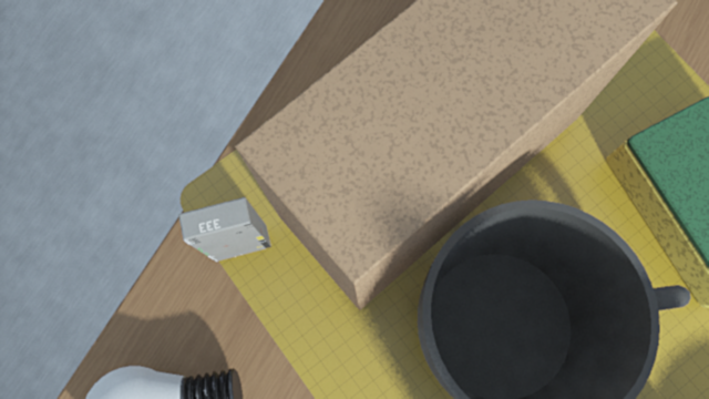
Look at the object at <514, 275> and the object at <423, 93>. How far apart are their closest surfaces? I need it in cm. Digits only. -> 0.7
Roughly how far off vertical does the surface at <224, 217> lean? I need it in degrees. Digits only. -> 90
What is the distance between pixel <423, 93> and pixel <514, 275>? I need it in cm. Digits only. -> 14.7
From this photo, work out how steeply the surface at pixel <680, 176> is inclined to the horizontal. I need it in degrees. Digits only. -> 0
